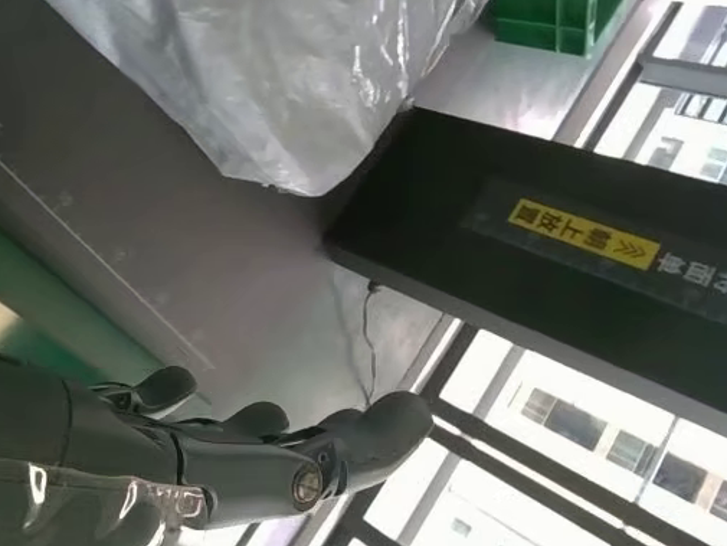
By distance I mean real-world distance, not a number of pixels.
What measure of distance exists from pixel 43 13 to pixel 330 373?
48.3 centimetres

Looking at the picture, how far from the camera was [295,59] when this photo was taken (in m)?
0.280

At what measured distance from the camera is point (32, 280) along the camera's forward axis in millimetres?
315

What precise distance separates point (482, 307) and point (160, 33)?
0.898 ft

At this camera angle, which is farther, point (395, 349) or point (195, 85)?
point (395, 349)

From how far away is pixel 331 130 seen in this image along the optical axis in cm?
31.9

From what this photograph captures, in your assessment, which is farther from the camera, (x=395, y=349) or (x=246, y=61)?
(x=395, y=349)

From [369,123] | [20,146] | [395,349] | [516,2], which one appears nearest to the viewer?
[20,146]

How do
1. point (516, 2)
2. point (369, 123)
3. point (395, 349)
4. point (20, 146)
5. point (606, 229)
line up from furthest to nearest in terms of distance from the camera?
1. point (395, 349)
2. point (516, 2)
3. point (606, 229)
4. point (369, 123)
5. point (20, 146)

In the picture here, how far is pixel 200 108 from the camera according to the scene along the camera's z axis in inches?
10.84

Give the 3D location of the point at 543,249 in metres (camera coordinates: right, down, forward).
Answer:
(0.117, -0.016, 0.437)

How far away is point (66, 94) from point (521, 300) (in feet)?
0.992

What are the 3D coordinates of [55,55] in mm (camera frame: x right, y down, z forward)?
(-133, -94, 248)

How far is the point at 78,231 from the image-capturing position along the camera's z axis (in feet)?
0.954

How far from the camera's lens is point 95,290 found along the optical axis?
316 mm

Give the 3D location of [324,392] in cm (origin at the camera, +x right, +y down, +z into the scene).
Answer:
(-4.4, 12.8, 66.8)

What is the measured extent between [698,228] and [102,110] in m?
0.364

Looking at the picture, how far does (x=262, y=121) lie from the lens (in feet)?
0.928

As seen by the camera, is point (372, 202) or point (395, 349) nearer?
point (372, 202)

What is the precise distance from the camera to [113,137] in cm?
28.9

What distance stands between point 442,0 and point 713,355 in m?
0.248

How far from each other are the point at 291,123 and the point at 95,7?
10.1 cm

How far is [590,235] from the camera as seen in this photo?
43.4 centimetres
